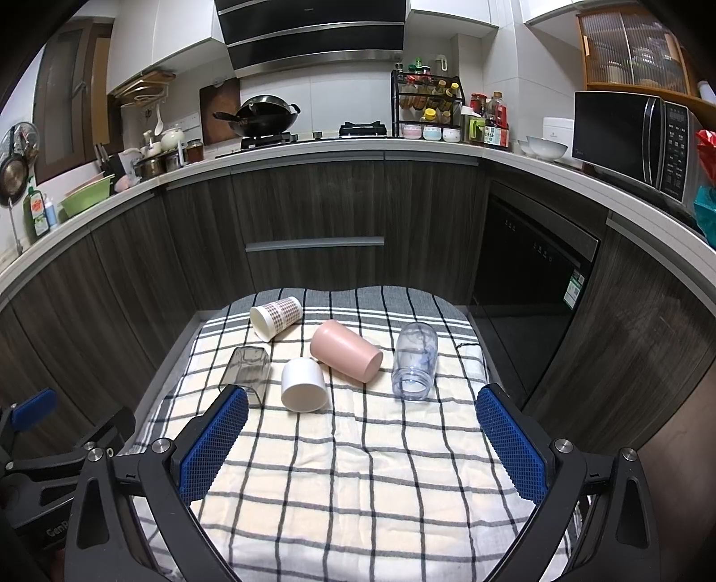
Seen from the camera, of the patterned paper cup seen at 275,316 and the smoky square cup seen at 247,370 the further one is the patterned paper cup.
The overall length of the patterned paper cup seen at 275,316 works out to 0.109 meters.
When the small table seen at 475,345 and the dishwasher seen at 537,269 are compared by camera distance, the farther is the dishwasher.
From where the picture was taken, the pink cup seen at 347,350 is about 0.429 meters away.
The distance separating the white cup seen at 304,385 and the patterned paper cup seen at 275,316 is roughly 0.192 meters.
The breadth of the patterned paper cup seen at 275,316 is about 0.062 meters.
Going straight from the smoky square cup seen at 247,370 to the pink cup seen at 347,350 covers 0.178 meters.
